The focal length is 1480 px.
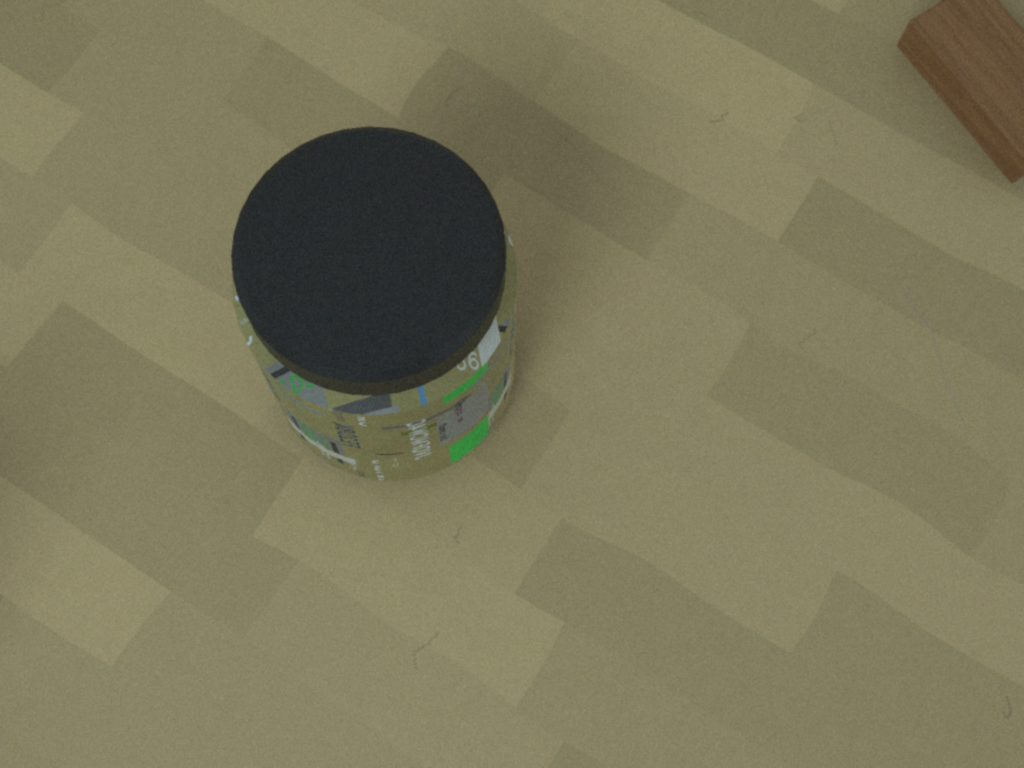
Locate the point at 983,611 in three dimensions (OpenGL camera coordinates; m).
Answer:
(0.137, -0.066, -0.431)

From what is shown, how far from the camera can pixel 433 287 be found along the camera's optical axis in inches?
13.92

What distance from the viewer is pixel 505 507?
1.439ft

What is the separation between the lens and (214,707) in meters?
0.421

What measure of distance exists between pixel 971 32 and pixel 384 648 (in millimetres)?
264

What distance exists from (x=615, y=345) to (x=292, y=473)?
0.345 ft

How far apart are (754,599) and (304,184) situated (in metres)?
0.179

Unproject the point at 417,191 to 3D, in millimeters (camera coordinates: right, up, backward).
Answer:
(-23, 47, -361)

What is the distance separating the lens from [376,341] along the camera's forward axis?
35.0cm

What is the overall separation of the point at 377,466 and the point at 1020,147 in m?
0.220

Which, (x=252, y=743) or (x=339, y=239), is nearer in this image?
(x=339, y=239)

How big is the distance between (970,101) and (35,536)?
0.315 meters

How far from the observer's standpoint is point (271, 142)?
0.472 m

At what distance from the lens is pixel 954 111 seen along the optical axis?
0.475 m

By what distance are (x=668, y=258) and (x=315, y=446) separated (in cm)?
12.6

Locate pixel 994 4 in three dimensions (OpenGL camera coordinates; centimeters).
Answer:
(15.3, 12.0, -46.9)

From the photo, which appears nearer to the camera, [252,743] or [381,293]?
[381,293]

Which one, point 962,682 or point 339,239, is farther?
point 962,682

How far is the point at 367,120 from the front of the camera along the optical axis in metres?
0.475

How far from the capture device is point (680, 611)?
1.411 ft

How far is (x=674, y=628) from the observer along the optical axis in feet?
1.407
